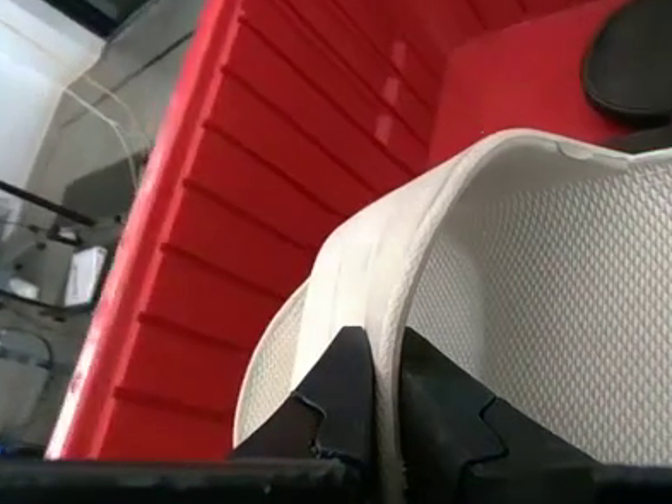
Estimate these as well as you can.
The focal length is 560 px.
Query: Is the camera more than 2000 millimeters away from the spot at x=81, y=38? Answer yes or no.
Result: Yes.
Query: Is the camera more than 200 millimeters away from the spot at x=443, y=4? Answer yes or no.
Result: Yes.
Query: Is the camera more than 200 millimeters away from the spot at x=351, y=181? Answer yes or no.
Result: Yes.
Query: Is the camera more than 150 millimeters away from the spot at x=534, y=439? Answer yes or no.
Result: No.
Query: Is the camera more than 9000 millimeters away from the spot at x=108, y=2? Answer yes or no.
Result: No.
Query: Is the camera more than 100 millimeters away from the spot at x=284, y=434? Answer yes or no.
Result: No.
